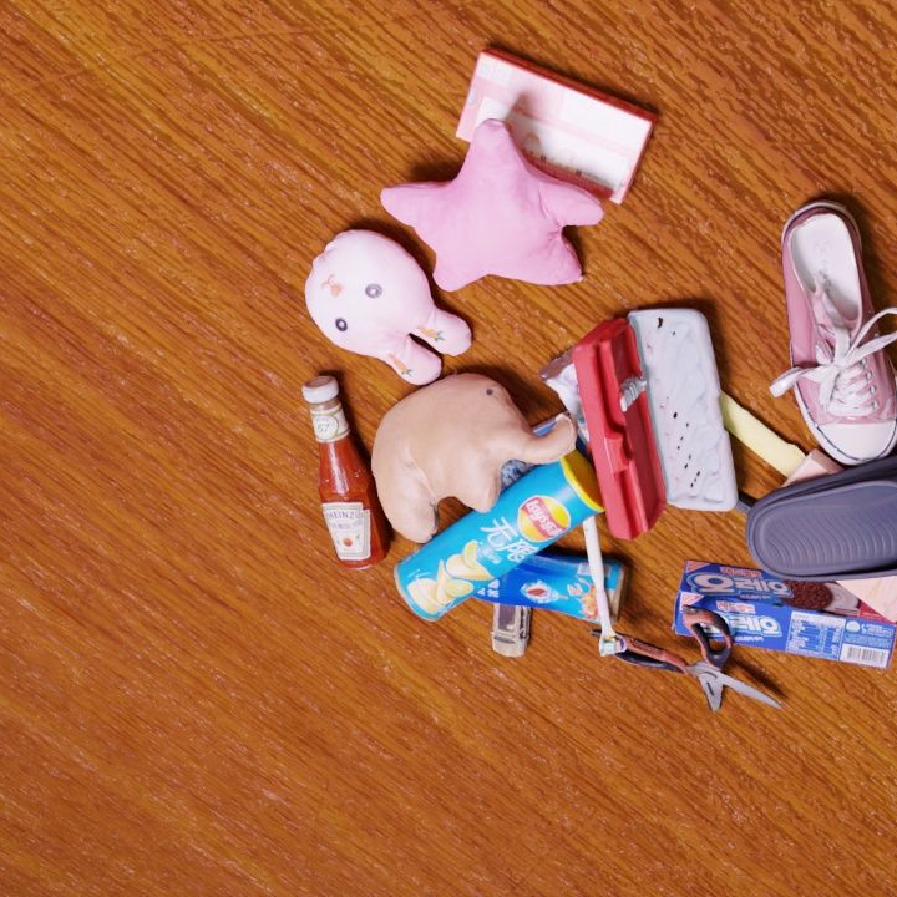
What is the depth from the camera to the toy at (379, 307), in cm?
105.5
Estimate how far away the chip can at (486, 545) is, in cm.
108.5
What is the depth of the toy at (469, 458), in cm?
106.5
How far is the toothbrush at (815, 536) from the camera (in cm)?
106.8
